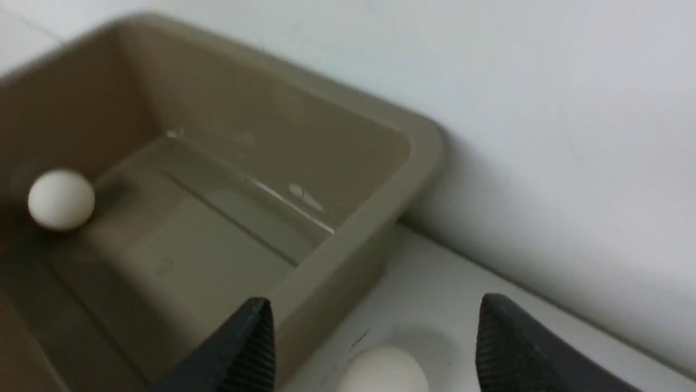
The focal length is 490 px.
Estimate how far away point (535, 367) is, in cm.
8.5
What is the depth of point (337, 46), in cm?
26.2
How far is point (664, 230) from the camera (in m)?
0.197
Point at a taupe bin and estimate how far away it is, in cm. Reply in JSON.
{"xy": [259, 169], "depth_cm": 35.1}
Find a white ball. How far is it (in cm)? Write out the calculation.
Pixel: (61, 194)
Edges: (61, 169), (61, 231)
Apparent size = 231 − 169 = 62 px
Real size ≈ 4.2 cm
Depth = focal length × real size / apparent size = 490 × 4.2 / 62 = 33.2 cm
